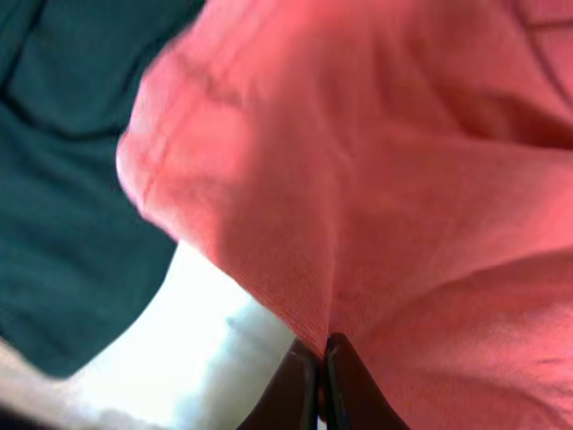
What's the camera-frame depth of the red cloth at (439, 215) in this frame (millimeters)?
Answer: 164 millimeters
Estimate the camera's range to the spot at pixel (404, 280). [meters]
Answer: 0.17 meters
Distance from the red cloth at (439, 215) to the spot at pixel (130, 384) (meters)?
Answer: 0.20 meters
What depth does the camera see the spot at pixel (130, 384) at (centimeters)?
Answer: 23 centimeters
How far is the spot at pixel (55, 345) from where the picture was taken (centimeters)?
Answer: 22 centimeters
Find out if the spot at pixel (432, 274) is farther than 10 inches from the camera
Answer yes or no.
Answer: no
